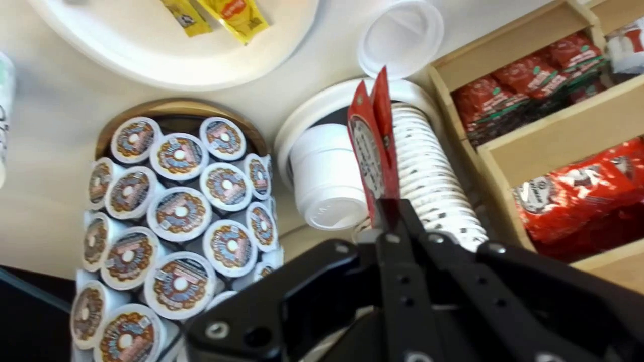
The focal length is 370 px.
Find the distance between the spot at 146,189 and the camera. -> Around 32.3 centimeters.
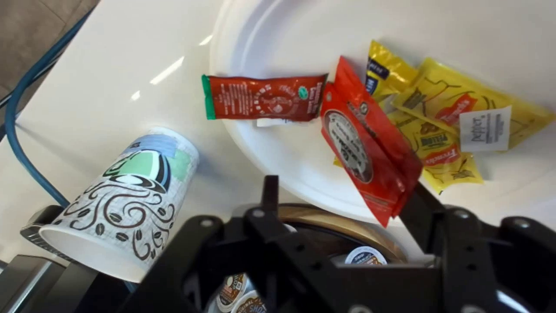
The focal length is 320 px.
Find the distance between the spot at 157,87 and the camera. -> Around 25.3 centimeters.
